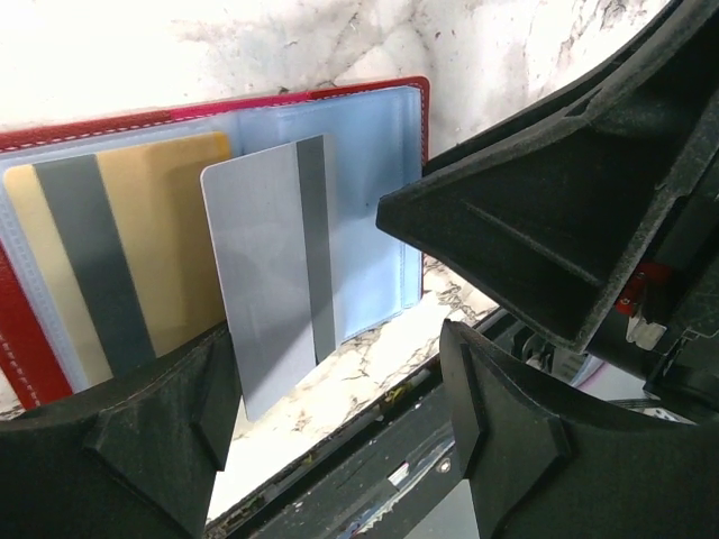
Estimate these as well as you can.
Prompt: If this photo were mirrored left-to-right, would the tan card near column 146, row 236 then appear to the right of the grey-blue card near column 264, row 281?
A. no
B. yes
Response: B.

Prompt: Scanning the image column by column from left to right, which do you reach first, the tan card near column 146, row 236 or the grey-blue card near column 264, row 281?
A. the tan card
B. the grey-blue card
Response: A.

